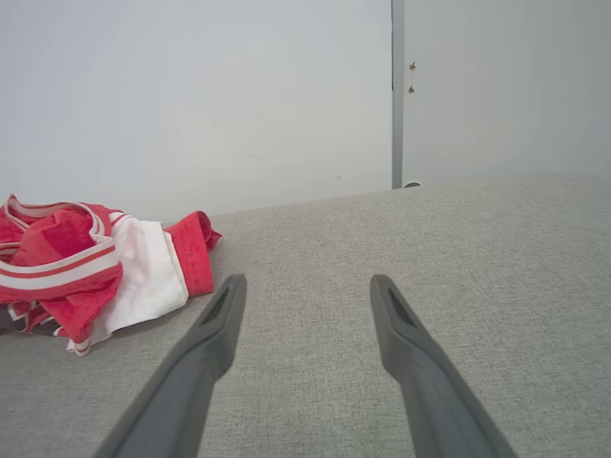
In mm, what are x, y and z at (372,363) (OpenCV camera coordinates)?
(39, 80, 189)

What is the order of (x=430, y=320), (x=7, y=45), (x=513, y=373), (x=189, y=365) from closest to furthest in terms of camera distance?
(x=189, y=365), (x=513, y=373), (x=430, y=320), (x=7, y=45)

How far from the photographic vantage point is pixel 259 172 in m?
0.580

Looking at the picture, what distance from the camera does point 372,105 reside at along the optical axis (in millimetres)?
537

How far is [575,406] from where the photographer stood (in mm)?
155

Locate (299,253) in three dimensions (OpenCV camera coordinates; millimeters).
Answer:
(-6, 23, 294)

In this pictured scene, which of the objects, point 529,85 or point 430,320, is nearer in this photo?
point 430,320

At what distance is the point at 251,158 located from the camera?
569mm

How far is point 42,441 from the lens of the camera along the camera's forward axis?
177 mm

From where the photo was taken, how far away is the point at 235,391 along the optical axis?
0.185 m

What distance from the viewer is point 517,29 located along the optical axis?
534mm

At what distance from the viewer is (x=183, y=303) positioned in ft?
0.785

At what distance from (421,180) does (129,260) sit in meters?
0.585

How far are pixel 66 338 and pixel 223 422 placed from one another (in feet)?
0.527

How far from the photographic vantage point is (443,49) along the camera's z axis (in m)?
0.550

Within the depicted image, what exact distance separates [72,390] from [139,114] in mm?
458

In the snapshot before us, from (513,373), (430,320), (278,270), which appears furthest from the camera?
(278,270)

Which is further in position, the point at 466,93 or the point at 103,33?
the point at 466,93

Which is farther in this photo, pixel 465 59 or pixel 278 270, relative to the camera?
pixel 465 59

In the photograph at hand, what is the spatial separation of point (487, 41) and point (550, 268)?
19.22 inches

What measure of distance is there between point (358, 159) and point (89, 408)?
1.667ft

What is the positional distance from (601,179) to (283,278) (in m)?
0.410

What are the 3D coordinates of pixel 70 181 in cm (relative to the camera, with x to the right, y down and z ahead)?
(-43.0, -8.7, 57.0)
